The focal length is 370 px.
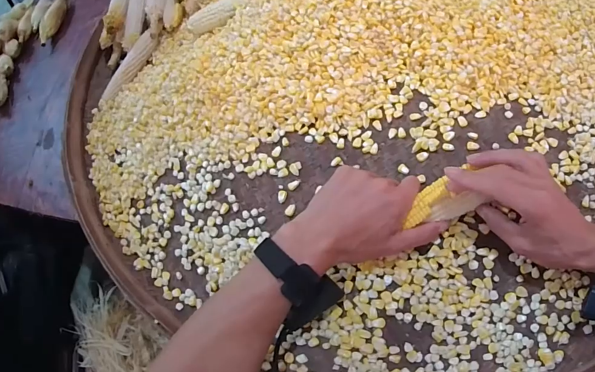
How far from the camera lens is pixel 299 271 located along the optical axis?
33.2 cm

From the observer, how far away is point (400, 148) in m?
0.437

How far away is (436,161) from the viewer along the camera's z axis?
16.36 inches

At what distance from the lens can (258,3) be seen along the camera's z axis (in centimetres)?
54.7

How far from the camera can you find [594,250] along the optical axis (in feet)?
0.855

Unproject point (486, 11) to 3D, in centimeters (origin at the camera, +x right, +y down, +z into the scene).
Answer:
(26.0, -24.5, 43.5)

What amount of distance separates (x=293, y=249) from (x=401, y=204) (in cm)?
11.2

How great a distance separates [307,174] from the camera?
457mm

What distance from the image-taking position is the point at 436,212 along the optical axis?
363 mm

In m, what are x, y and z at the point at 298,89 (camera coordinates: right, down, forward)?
(0.000, -0.128, 0.490)

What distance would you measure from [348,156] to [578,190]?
28.7 centimetres

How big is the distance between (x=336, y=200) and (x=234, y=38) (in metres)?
0.342

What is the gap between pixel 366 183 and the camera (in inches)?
14.16

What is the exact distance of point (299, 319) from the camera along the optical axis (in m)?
0.370

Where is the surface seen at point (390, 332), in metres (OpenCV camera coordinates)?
(0.088, 0.159, 0.371)
